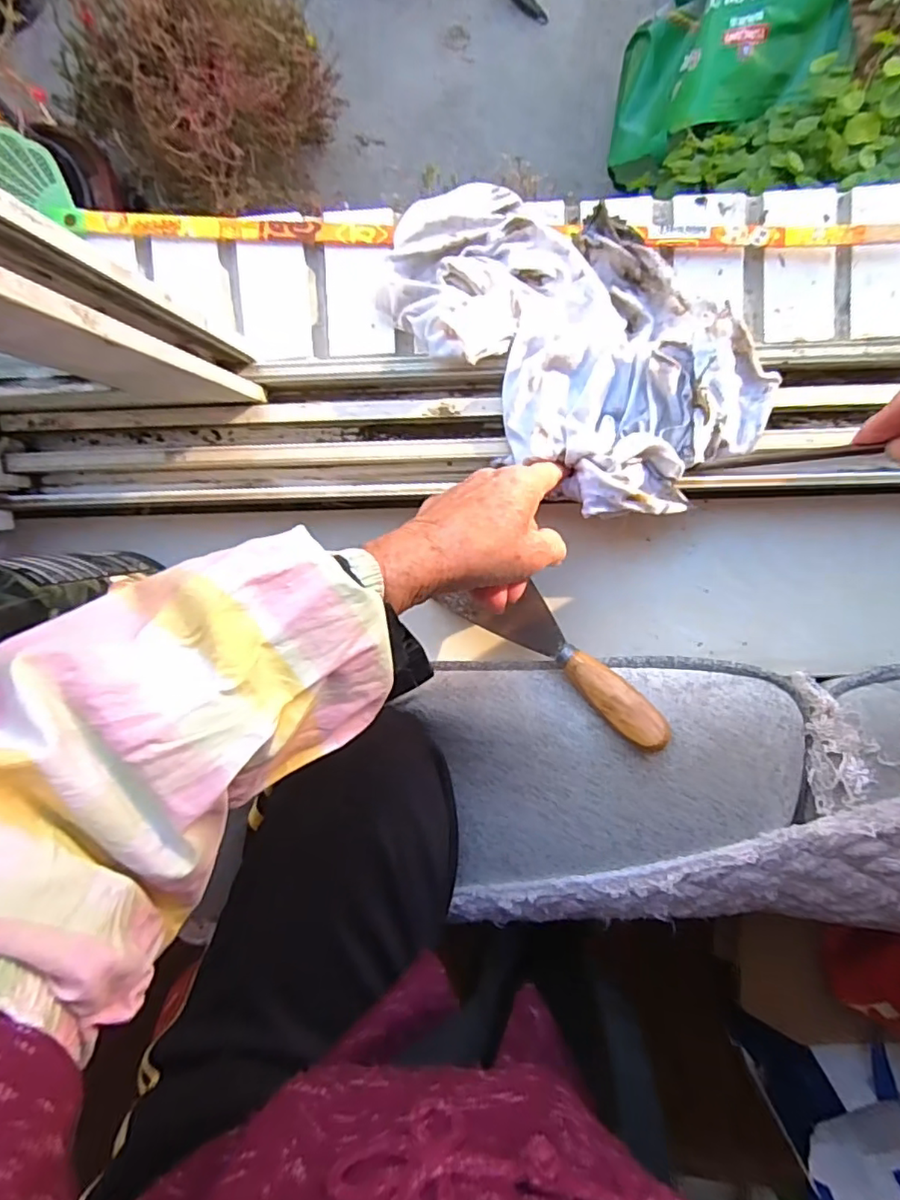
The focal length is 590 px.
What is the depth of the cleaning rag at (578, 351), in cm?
38.3
